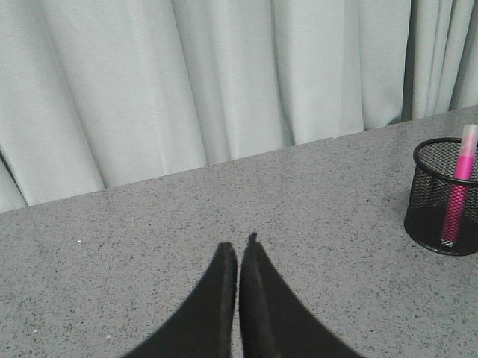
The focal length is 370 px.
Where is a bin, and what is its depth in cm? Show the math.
Position in the image: (435, 216)
Edges: (441, 138), (441, 253)
Apparent size = 253 - 138 = 115 px
True size: about 12.3 cm
Depth = focal length * true size / apparent size = 370 * 12.3 / 115 = 39.6 cm
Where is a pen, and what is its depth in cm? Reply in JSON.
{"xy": [457, 187], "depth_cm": 34.7}
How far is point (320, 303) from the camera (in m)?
0.353
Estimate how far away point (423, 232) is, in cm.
40.1
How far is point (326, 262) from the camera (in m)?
0.396
